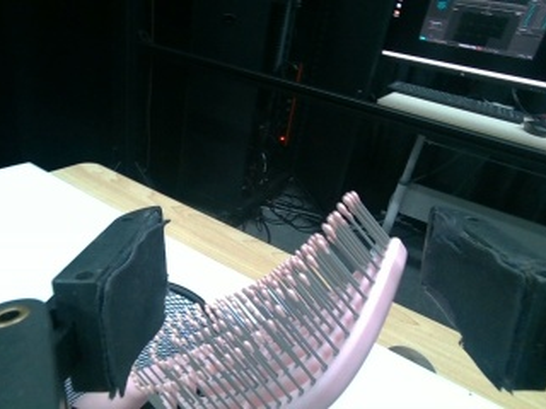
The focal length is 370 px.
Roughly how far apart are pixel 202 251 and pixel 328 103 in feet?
2.281

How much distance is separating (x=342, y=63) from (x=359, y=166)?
1.485 feet

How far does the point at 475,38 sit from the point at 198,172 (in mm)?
1165

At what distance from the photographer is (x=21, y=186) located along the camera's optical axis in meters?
0.459

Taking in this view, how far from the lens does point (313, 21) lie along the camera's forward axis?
175.6cm

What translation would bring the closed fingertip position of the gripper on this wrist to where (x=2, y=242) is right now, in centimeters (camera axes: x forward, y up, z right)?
(25.2, -3.2, -27.9)

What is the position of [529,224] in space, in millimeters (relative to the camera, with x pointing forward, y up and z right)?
(1430, -75, 978)

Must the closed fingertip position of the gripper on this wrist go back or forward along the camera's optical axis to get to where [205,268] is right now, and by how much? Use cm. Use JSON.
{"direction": "forward", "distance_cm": 28.0}

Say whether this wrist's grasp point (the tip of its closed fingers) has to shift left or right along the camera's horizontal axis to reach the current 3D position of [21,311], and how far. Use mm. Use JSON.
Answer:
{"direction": "left", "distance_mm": 48}

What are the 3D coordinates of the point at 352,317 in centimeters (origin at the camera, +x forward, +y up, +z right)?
(9.9, -3.0, 2.1)

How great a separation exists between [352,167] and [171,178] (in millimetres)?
796

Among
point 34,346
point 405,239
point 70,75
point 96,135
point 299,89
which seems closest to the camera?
point 34,346

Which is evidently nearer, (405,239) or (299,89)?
(299,89)

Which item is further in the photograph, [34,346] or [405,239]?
[405,239]

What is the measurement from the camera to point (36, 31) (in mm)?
1072

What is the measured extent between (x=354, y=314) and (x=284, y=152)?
77.56 inches

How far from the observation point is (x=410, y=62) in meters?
1.376

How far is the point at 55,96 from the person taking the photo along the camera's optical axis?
119.4 centimetres

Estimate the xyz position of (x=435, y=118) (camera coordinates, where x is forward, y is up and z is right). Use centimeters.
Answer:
(102.6, 23.7, 44.6)

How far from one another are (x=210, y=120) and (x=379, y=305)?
150.2 centimetres

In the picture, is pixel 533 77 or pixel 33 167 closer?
pixel 33 167

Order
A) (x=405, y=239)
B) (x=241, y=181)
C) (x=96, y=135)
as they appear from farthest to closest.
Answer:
(x=405, y=239) > (x=241, y=181) > (x=96, y=135)

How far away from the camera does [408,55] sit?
136.3 cm

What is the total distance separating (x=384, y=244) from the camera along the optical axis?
111 mm

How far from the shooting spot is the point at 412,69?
1487 mm

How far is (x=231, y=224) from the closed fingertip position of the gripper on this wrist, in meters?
1.538

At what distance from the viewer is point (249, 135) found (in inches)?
59.83
